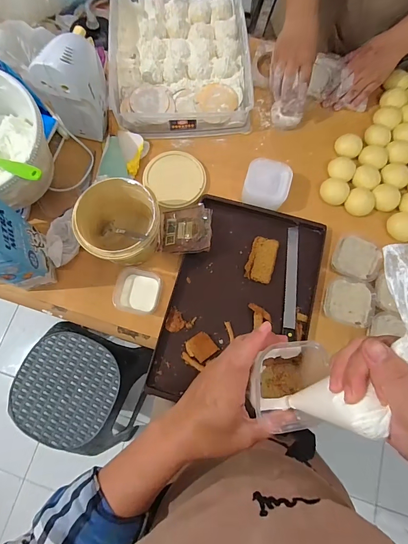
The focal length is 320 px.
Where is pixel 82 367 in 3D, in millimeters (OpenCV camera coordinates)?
(-317, 246, 816)

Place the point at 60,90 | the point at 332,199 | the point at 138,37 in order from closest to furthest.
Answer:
1. the point at 60,90
2. the point at 332,199
3. the point at 138,37

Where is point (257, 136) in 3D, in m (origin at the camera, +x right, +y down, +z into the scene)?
(0.113, -0.286, 0.664)

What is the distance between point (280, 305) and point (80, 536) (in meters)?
0.421

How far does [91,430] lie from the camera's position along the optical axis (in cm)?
77.8

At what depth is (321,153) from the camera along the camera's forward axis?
65.9cm

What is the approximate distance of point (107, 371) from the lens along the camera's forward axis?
81.6 cm

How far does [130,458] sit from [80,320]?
12.65 inches

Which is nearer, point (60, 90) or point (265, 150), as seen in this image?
point (60, 90)

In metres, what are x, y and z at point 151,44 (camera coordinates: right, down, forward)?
(-0.115, -0.498, 0.667)

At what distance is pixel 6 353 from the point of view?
4.107ft

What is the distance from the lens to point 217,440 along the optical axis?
28.6 centimetres

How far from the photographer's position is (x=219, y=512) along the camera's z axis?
0.242m

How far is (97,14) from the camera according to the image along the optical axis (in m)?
0.697

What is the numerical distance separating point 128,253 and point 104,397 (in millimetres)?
491

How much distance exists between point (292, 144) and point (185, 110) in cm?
23.3

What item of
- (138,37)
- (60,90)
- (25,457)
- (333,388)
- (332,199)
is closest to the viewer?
(333,388)

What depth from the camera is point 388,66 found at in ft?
2.023

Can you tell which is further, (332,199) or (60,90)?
(332,199)

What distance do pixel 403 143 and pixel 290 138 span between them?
0.707 ft

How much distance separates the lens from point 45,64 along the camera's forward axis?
0.456 metres

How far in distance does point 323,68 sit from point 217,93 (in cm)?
26.3

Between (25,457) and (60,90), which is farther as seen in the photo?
(25,457)
